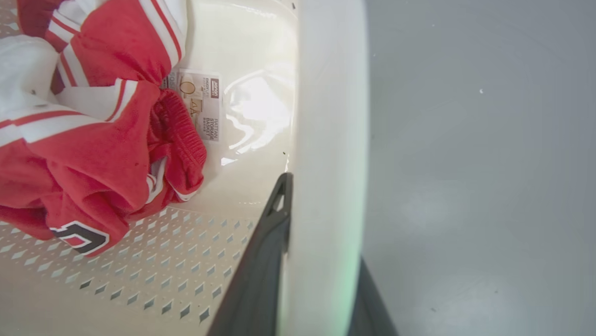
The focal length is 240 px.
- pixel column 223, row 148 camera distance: 9 inches.
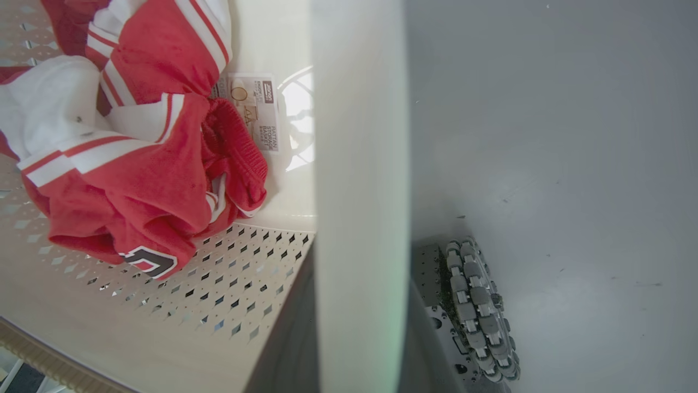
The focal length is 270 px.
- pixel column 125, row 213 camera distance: 6 inches.
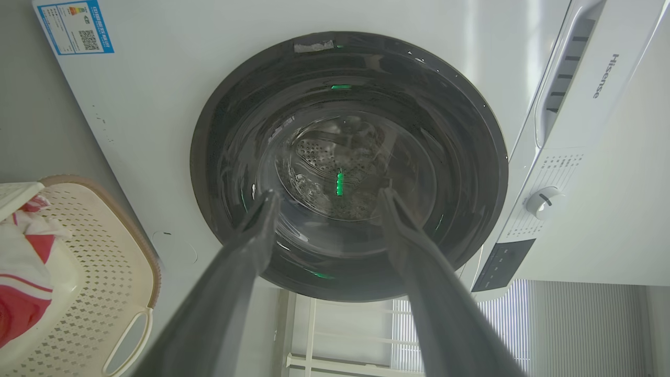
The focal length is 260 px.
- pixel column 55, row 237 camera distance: 16 inches.
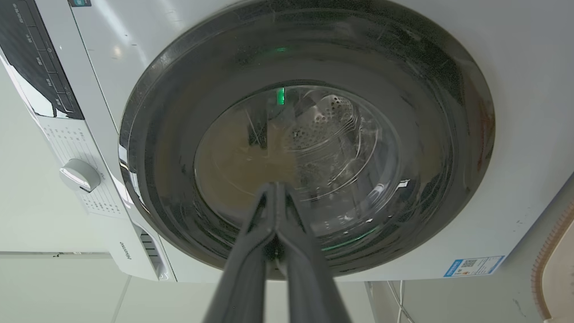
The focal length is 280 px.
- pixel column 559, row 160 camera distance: 19 inches.
